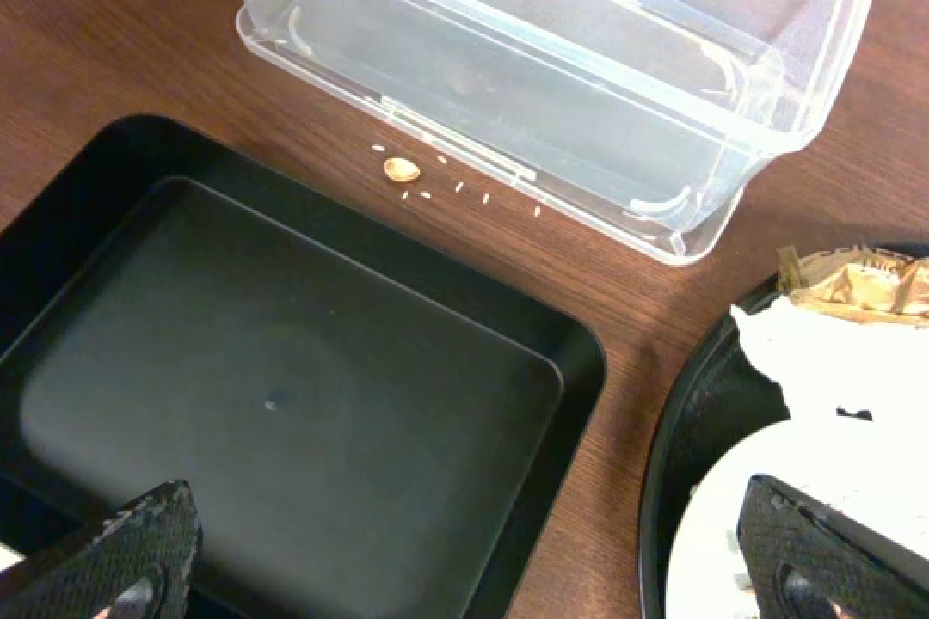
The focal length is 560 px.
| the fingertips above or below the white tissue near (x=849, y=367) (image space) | below |
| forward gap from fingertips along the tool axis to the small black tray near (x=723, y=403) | 16.8 centimetres |
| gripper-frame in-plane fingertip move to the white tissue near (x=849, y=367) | right by 18.3 centimetres, down by 7.2 centimetres |
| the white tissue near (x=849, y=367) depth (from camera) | 27.1 centimetres |
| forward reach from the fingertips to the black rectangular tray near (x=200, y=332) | 17.5 centimetres |
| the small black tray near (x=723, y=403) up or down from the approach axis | down |
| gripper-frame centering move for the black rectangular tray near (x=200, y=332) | left by 13.7 centimetres, down by 6.1 centimetres |
